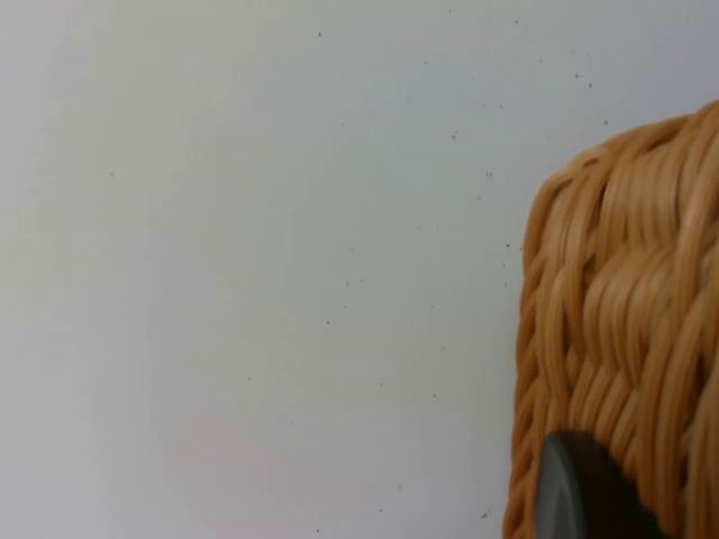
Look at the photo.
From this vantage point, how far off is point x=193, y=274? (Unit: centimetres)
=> 19.5 centimetres
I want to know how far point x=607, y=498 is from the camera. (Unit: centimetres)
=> 9.3 centimetres
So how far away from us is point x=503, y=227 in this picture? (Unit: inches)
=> 9.3 inches
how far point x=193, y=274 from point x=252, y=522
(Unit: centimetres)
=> 7.8 centimetres
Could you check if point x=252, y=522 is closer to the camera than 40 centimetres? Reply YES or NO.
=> YES
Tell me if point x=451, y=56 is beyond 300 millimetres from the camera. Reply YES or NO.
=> NO
